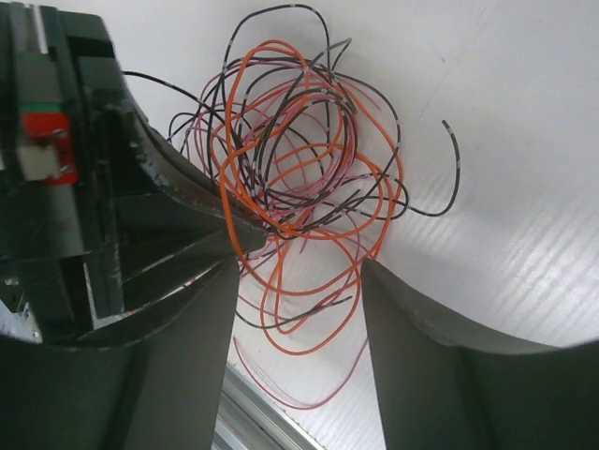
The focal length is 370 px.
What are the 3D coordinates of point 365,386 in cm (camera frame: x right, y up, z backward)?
(3.9, -9.4, -21.1)

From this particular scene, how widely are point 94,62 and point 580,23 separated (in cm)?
20.3

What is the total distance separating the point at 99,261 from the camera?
116 millimetres

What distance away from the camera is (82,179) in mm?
94

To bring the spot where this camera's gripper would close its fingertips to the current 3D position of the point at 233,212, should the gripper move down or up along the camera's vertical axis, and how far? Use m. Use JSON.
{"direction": "up", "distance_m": 0.023}

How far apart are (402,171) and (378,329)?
0.351ft

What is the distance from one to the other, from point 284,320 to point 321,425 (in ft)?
0.224

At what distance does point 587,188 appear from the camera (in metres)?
0.165

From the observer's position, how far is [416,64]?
197 mm

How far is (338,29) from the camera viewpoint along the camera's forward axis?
0.216 m

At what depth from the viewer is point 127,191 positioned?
0.375 feet

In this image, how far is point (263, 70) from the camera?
23.8 centimetres

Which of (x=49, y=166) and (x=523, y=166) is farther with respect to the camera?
(x=523, y=166)

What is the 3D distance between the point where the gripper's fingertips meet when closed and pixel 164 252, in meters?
0.054

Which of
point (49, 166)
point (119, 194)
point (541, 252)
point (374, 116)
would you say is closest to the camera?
point (49, 166)

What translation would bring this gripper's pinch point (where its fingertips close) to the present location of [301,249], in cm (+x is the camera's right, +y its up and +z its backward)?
(0.3, 0.2, -7.7)

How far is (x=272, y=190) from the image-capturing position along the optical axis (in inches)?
8.92

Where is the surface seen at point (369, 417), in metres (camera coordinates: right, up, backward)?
(0.041, -0.113, -0.210)

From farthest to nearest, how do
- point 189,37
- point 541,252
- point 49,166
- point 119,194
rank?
point 189,37 > point 541,252 > point 119,194 > point 49,166

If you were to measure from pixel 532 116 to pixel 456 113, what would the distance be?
3.4cm

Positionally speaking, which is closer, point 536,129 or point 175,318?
point 175,318

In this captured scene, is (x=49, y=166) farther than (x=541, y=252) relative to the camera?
No

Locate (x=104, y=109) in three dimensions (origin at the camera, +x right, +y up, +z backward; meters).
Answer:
(-0.049, 0.029, -0.092)

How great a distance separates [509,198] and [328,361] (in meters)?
0.136

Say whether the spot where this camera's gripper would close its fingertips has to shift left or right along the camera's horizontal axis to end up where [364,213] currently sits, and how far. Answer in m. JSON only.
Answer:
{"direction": "right", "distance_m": 0.039}

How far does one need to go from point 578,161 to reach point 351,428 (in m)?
0.186

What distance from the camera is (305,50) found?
0.738ft
